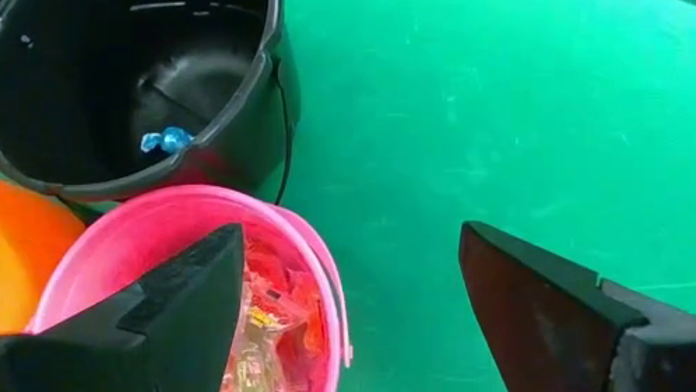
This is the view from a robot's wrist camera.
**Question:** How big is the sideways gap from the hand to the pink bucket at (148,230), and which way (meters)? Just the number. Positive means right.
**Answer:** -0.099

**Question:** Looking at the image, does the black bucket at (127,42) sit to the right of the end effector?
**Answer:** no

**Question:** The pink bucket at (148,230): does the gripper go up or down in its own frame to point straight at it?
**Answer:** down

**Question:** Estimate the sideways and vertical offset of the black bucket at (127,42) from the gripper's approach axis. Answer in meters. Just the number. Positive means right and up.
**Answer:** -0.150, 0.022

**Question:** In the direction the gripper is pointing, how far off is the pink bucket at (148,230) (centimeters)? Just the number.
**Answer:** 11.5

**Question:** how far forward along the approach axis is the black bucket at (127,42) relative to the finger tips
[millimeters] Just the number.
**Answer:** 247

